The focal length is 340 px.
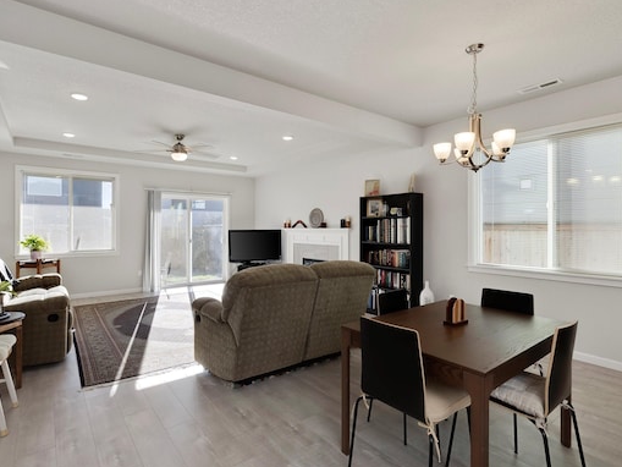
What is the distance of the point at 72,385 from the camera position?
109 inches

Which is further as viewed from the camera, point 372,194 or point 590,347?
point 372,194

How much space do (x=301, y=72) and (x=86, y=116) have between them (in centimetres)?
278

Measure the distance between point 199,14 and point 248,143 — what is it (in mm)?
3304

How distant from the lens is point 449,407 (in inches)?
68.7

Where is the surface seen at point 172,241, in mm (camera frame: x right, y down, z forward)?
(-2986, 164, 7236)

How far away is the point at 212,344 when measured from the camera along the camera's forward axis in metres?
2.89

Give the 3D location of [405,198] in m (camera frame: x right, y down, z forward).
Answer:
(1.26, -0.48, 4.75)

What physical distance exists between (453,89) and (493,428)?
2.92 metres

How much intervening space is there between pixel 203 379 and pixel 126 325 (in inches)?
81.7

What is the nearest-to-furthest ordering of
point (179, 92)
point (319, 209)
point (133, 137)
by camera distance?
point (179, 92) → point (133, 137) → point (319, 209)

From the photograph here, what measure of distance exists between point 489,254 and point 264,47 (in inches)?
135

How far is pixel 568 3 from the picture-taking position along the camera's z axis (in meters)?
2.15

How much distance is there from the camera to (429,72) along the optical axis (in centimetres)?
306

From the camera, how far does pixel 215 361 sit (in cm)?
287

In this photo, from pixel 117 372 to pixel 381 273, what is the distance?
3.51 metres

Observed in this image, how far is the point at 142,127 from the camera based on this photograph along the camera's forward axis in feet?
14.6

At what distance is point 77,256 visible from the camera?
5911 millimetres

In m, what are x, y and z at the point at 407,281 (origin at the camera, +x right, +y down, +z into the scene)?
(1.29, 0.65, 4.78)

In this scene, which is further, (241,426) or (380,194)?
(380,194)

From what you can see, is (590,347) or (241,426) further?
(590,347)

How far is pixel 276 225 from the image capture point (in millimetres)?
7616

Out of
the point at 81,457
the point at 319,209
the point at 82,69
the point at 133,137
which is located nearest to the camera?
the point at 81,457
